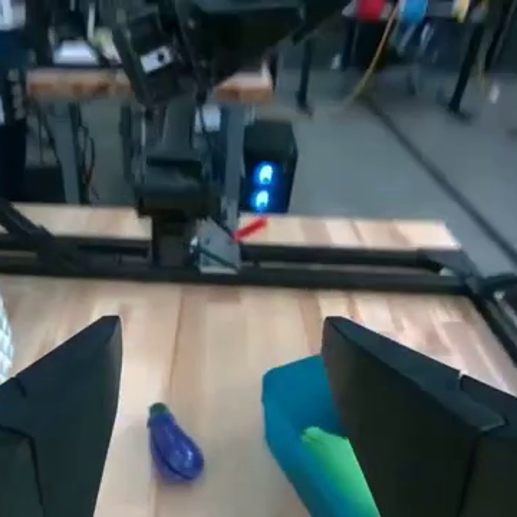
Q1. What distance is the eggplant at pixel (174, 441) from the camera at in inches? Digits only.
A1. 14.3

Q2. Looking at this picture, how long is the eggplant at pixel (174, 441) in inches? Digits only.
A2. 2.3

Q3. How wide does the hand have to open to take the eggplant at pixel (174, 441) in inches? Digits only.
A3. 1.2

